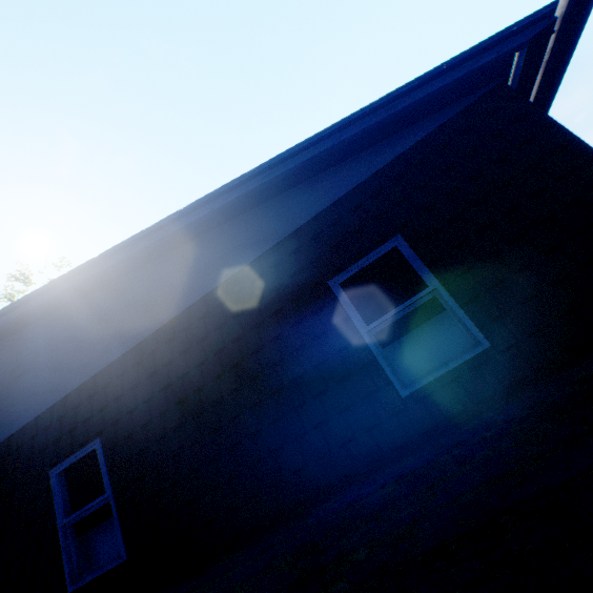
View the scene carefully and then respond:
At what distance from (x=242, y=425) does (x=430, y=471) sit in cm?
224

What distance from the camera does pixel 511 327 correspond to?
341 centimetres

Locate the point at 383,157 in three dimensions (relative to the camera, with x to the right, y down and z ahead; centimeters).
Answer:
(114, -184, 446)

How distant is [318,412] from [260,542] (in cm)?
144

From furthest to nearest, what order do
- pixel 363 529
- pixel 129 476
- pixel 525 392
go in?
pixel 129 476 → pixel 525 392 → pixel 363 529

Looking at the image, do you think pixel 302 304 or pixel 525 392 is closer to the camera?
pixel 525 392

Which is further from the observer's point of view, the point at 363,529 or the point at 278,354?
the point at 278,354

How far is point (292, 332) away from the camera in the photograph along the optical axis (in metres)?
4.23

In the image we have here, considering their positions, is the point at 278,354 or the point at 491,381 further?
the point at 278,354

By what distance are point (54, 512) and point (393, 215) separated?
6.24 meters

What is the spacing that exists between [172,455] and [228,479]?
2.88 ft

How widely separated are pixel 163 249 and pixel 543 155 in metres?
5.08

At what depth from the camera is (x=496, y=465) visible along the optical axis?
7.45 ft

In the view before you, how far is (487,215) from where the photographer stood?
3796 mm

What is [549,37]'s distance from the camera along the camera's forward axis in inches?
148

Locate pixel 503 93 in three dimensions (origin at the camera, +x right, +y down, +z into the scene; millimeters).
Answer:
(2504, -2467, 4124)

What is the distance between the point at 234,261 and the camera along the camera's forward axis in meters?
4.84

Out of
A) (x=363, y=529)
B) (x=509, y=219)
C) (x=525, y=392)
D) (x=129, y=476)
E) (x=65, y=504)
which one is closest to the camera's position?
(x=363, y=529)

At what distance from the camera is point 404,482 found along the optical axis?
2850 millimetres

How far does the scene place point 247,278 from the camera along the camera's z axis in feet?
15.4

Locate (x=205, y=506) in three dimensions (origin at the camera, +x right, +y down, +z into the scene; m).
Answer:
(-1.09, 2.52, 4.01)

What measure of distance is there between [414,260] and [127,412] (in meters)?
4.41

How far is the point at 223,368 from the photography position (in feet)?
14.6
